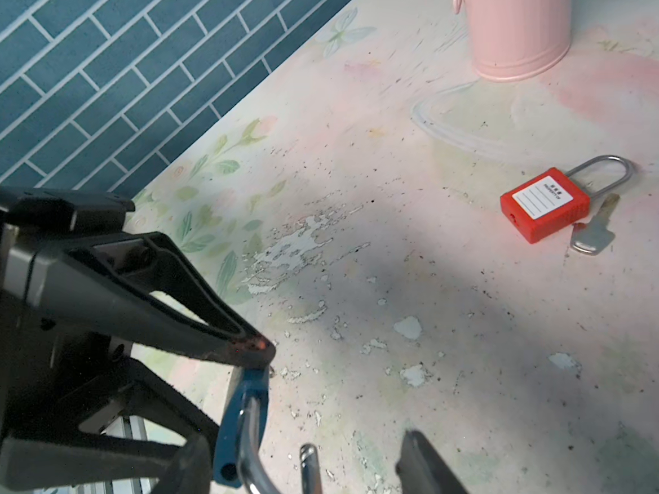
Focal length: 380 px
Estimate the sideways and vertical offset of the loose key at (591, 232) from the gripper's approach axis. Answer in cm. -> The alignment correction needed for the loose key at (591, 232) in the gripper's own frame is 21.7 centimeters to the right and 3.6 centimeters down.
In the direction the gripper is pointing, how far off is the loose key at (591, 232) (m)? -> 0.186 meters along the approach axis.
